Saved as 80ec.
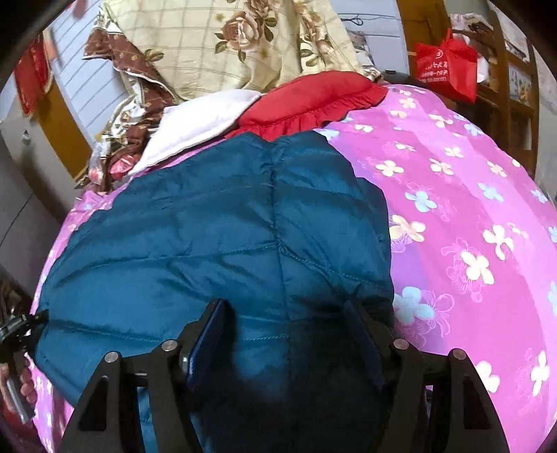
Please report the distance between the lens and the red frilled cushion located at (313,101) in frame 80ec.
370 mm.
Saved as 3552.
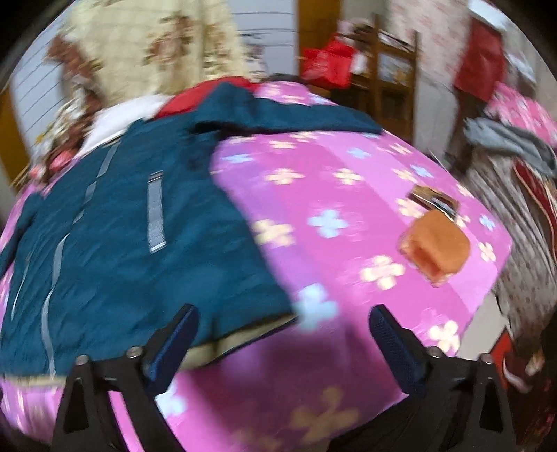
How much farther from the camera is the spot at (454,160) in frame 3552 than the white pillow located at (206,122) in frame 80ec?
563 mm.
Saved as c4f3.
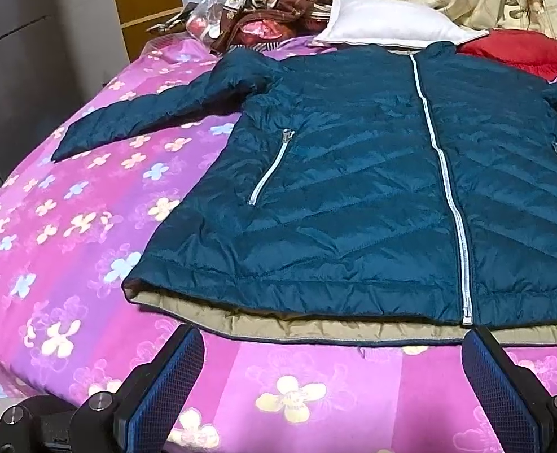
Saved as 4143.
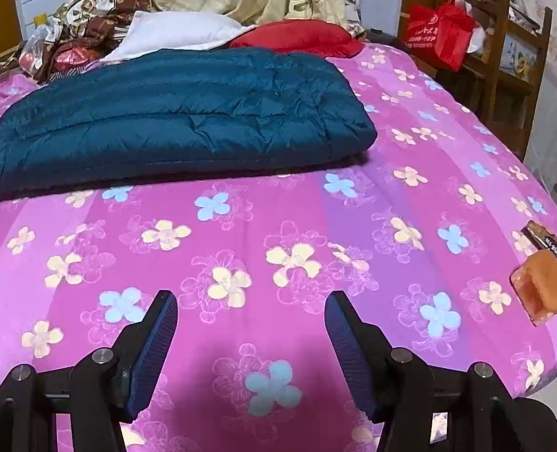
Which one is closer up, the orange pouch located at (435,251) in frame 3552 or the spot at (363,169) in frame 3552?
The orange pouch located at (435,251) in frame 3552.
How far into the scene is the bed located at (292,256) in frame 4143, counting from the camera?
256 mm.
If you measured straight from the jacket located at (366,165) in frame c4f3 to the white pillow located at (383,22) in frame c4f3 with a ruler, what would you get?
638 mm.
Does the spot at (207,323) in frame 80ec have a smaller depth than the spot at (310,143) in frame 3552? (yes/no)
Yes.
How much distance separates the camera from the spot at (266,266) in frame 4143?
247 mm.
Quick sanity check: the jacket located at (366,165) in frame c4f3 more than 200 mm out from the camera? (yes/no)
Yes.
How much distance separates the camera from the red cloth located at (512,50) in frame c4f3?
586 mm.
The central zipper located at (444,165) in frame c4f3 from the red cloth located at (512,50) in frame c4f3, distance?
577 mm.
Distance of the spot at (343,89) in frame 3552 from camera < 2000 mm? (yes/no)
Yes.
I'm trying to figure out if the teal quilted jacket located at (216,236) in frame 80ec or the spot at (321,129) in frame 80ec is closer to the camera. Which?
The teal quilted jacket located at (216,236) in frame 80ec.
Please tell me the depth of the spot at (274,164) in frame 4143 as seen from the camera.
316 mm.
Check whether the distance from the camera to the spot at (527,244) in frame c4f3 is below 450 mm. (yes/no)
Yes.
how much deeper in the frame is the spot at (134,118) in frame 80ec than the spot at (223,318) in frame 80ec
508 mm.
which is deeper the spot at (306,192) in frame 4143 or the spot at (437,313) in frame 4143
The spot at (306,192) in frame 4143.
